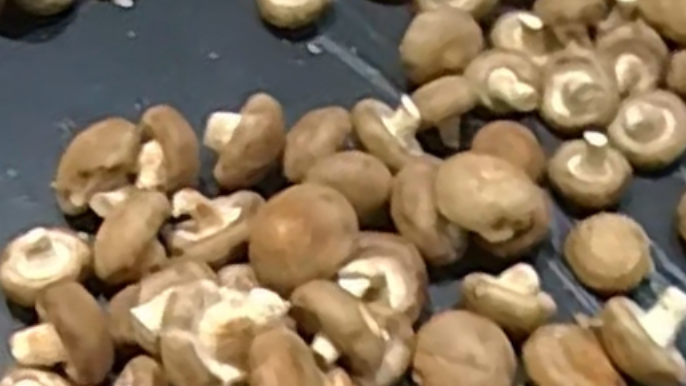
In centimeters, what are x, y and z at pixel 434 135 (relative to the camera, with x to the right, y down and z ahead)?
(4.7, -3.0, 56.4)

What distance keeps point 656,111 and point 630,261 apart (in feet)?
0.311

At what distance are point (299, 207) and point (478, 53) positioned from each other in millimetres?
169

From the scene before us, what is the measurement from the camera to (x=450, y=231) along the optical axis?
51.7 centimetres

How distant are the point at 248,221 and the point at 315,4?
178mm

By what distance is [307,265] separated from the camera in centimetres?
47.1

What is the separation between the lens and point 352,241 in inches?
18.58

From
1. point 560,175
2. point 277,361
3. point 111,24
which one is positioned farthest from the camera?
point 111,24

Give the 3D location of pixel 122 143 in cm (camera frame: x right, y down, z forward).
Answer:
(-10.3, -2.3, 50.2)

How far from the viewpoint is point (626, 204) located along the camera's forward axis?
1.814ft

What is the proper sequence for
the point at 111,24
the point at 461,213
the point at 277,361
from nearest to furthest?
1. the point at 277,361
2. the point at 461,213
3. the point at 111,24

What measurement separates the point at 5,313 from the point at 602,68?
326mm

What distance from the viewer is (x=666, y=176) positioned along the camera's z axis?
0.572 metres

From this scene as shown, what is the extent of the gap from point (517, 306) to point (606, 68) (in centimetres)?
16.1

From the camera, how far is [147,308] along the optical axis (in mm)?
427

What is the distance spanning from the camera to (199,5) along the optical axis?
2.077ft

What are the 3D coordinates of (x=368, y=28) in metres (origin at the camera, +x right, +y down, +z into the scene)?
(0.015, -0.098, 0.639)

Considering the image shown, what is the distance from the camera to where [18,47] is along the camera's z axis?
1.948 ft

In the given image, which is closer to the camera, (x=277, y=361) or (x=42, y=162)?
(x=277, y=361)

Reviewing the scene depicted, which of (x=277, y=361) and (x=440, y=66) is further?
(x=440, y=66)

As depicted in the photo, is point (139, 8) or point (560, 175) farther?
point (139, 8)

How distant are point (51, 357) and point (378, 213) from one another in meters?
0.162

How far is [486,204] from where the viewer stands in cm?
49.4
